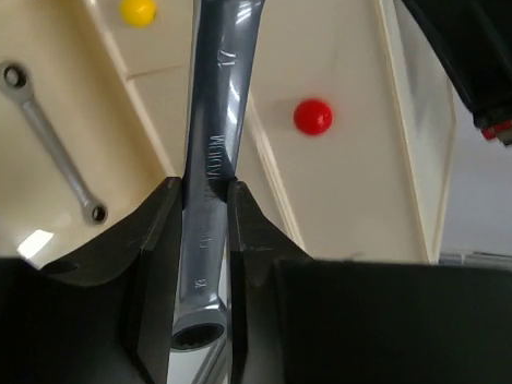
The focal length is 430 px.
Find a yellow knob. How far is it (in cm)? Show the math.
Pixel: (138, 6)
Edges: (120, 8), (156, 8)
Apparent size = 156 - 120 = 36 px
Real size: about 2.0 cm
Depth = focal length * real size / apparent size = 430 * 2.0 / 36 = 23.9 cm
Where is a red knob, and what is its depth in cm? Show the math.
Pixel: (312, 116)
Edges: (294, 117), (333, 117)
Apparent size = 333 - 294 = 39 px
Real size: about 1.9 cm
Depth = focal length * real size / apparent size = 430 * 1.9 / 39 = 20.9 cm
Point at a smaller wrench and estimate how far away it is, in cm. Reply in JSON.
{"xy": [12, 78], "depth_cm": 29.2}
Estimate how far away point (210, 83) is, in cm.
12.1
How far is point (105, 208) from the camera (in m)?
0.354
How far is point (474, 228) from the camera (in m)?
0.776
